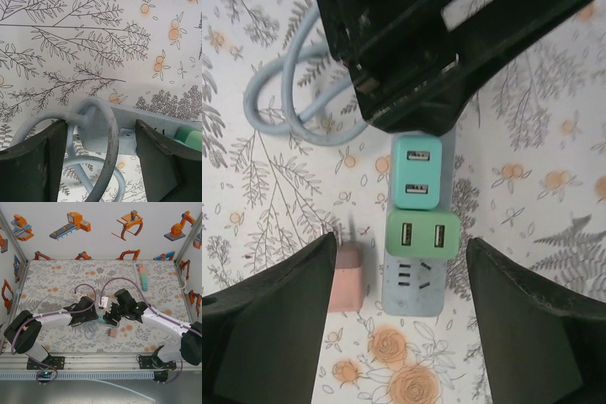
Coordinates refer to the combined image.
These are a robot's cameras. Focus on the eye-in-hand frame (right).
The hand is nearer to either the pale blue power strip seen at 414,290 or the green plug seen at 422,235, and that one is the green plug.
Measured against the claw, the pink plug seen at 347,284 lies left.
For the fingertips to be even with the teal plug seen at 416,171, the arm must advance 5 centimetres.
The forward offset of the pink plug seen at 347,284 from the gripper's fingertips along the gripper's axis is 2 centimetres.
